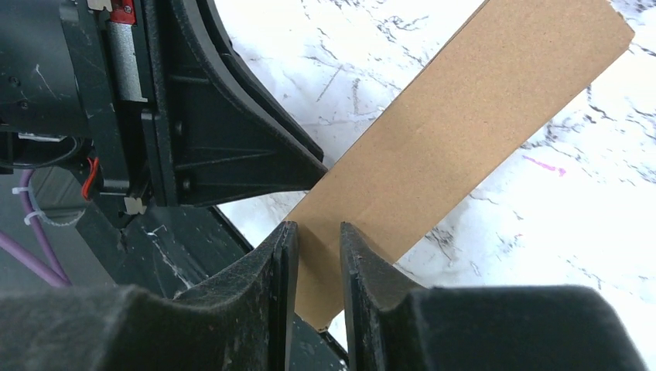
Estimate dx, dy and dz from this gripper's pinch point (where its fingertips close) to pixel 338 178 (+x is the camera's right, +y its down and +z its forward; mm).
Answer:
(9, -23, 3)

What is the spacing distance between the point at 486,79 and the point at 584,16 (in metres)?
0.037

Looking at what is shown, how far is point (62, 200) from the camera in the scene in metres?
0.339

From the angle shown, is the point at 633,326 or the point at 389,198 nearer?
the point at 389,198

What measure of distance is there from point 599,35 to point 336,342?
0.241 meters

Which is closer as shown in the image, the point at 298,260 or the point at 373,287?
the point at 373,287

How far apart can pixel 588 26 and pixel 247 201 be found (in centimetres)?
23.4

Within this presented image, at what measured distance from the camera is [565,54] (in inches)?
4.85

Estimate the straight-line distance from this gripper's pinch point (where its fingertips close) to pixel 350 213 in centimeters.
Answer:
1.6

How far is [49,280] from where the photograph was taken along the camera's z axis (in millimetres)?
329

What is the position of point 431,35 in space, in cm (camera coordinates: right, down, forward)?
(7.0, -10.5, 23.0)

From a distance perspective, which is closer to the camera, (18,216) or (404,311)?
(404,311)

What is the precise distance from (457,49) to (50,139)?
31.5cm

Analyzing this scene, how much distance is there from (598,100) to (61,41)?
0.272 m

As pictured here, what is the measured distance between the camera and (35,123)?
131 mm

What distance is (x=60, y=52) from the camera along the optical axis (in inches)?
4.69

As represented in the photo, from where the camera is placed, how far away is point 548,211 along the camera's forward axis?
0.211 metres

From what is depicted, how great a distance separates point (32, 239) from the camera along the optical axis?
1.142 ft

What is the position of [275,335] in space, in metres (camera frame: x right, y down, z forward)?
(-0.015, 0.041, 0.093)

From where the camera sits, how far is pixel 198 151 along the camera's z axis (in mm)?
155

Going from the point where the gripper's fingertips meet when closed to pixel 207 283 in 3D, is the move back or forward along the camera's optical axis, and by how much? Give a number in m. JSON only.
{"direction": "back", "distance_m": 0.066}

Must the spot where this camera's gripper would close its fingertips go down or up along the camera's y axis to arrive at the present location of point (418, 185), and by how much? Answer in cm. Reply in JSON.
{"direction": "up", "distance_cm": 2.0}

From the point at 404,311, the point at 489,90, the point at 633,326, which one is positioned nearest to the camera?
the point at 404,311

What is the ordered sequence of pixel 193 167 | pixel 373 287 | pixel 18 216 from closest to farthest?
pixel 373 287 < pixel 193 167 < pixel 18 216

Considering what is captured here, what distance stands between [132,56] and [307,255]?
10.6cm

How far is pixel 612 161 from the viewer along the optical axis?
0.200m

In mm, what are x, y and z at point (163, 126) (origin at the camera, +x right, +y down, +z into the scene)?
(-66, -24, 133)
